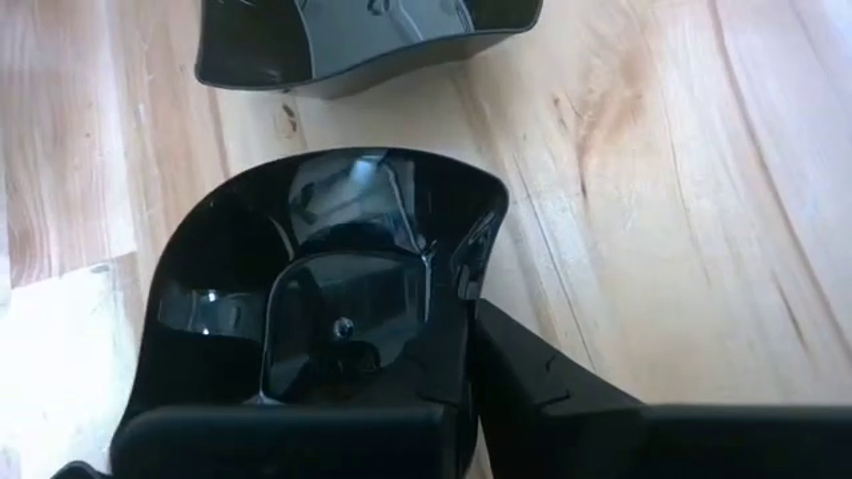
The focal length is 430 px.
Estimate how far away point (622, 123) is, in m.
0.125
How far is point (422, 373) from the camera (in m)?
0.067
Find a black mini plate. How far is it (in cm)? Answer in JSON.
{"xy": [312, 47], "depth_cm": 13.6}
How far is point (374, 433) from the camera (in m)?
0.036
